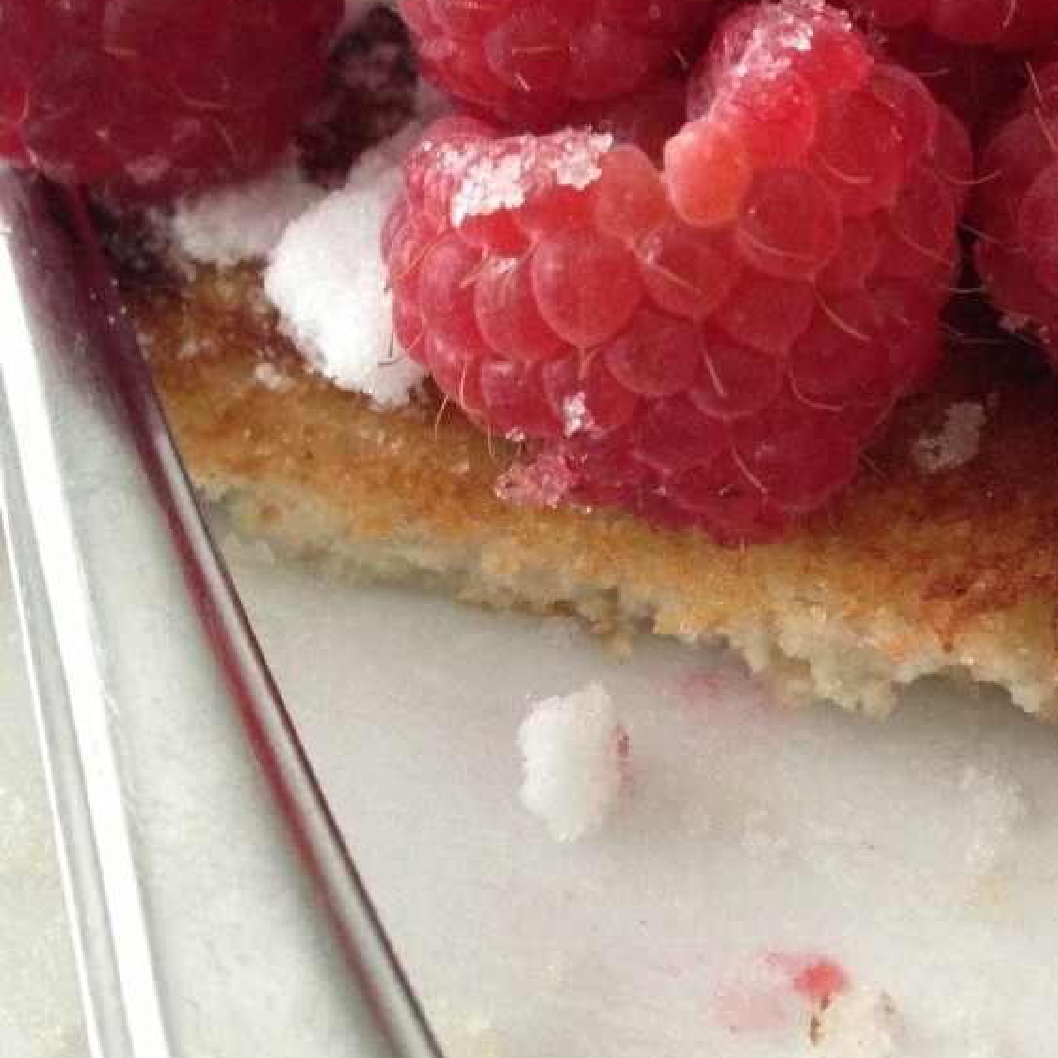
I'd like the distance from the camera to the raspberry seen at (697, 277). (in mm)
Answer: 109
How wide is the raspberry seen at (697, 277) from the gripper's point of view? (in mm)
Answer: 21
